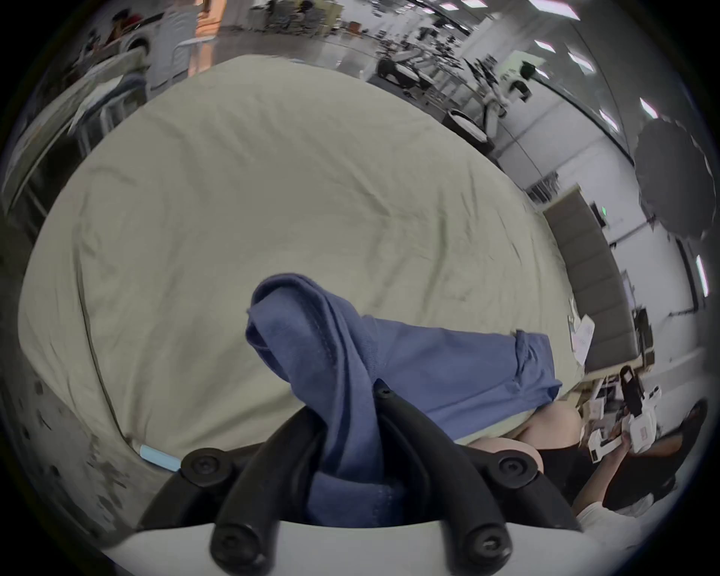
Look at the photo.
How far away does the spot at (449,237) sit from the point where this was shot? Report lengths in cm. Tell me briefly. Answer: Its depth is about 38.1 cm.
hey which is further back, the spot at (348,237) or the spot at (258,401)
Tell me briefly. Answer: The more distant is the spot at (348,237).
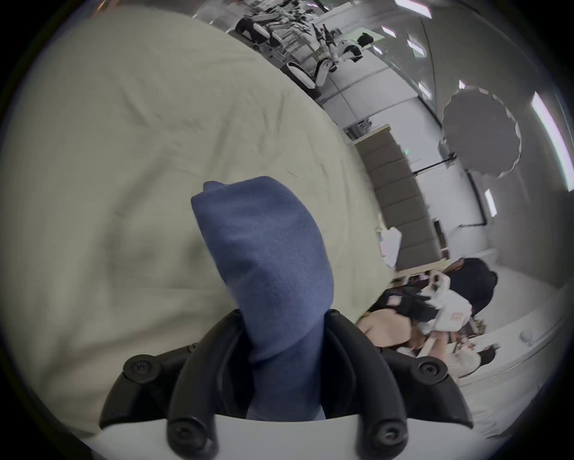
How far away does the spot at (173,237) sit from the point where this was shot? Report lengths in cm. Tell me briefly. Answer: Its depth is about 15.0 cm.
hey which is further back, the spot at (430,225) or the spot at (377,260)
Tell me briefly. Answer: The more distant is the spot at (430,225).
